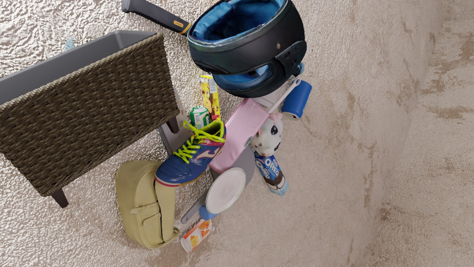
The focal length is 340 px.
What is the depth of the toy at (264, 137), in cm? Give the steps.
Edge pixels: (281, 114), (255, 150)
Real span across the view ≈ 15.3 cm
Span in pixels = √((281 - 255)² + (150 - 114)²) = 44 px
Distance from the camera = focal length × real span / span in pixels = 340 × 15.3 / 44 = 118.2 cm
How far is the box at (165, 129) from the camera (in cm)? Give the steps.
Edge pixels: (173, 86), (169, 155)
Real span across the view ≈ 18.0 cm
Span in pixels = √((173 - 169)² + (155 - 86)²) = 69 px
Distance from the camera = focal length × real span / span in pixels = 340 × 18.0 / 69 = 88.7 cm
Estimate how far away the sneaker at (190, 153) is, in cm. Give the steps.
Edge pixels: (213, 120), (177, 186)
Real span across the view ≈ 18.6 cm
Span in pixels = √((213 - 177)² + (186 - 120)²) = 75 px
Distance from the camera = focal length × real span / span in pixels = 340 × 18.6 / 75 = 84.3 cm
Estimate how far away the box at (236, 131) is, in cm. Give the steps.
Edge pixels: (259, 104), (212, 168)
Real span across the view ≈ 23.2 cm
Span in pixels = √((259 - 212)² + (168 - 104)²) = 79 px
Distance from the camera = focal length × real span / span in pixels = 340 × 23.2 / 79 = 99.8 cm
